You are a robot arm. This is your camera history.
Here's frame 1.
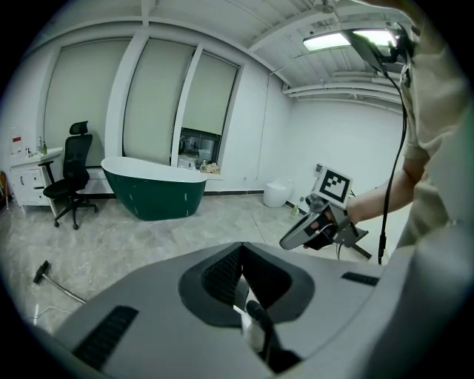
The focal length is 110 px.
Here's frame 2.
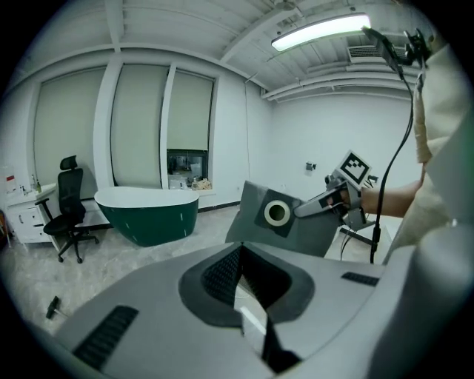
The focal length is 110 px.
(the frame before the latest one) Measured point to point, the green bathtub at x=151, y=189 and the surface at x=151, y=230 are 1.5 ft apart.
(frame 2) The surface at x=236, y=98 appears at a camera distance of 6.0 ft.
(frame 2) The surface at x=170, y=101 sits 4.4 ft from the camera.
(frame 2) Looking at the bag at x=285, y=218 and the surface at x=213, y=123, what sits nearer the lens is the bag at x=285, y=218.
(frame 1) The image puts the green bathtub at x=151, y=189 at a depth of 3.1 ft.
